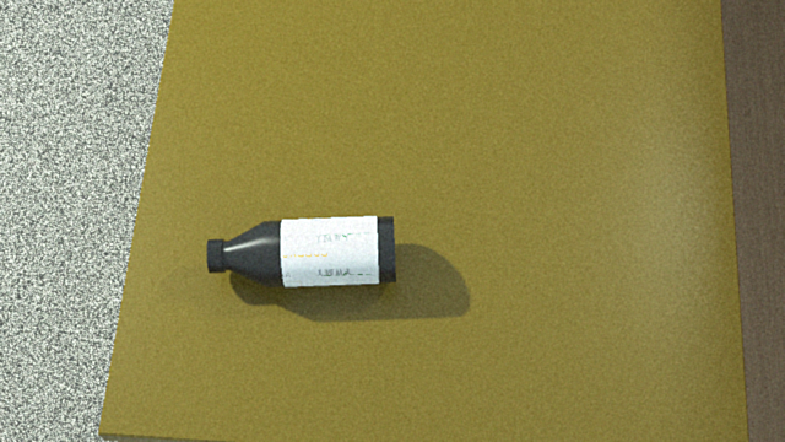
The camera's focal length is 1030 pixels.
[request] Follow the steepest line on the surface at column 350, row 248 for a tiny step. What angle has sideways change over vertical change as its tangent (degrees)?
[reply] approx. 73°
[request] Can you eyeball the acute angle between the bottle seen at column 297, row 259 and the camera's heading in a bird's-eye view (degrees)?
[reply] approx. 88°
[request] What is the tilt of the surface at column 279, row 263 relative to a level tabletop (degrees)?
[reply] approx. 38°
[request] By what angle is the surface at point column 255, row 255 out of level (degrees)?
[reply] approx. 35°
